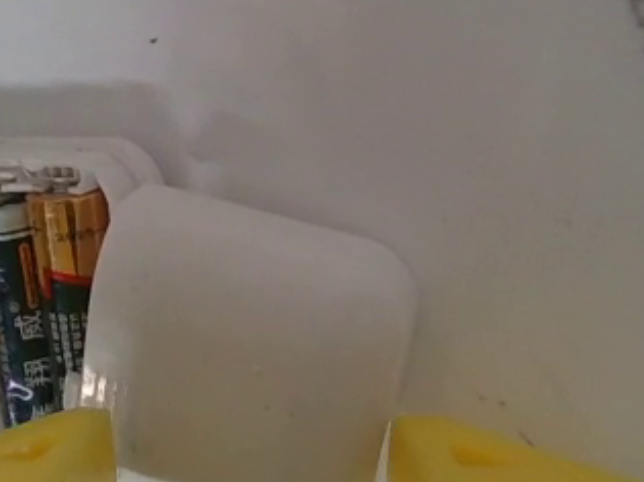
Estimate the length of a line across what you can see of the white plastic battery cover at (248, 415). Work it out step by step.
Real size ≈ 3.7 cm
Edges: (82, 380), (380, 444)
Apparent size = √((380 − 82)² + (444 − 380)²) = 305 px
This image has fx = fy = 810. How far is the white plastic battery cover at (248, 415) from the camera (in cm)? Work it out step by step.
Distance from the camera = focal length × real size ÷ apparent size = 810 × 3.7 ÷ 305 = 9.8 cm
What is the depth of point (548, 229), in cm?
8.6
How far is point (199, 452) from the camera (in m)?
0.096
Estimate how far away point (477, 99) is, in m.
0.088
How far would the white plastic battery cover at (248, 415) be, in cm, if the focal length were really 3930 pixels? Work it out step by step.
Distance from the camera = focal length × real size ÷ apparent size = 3930 × 3.7 ÷ 305 = 47.7 cm
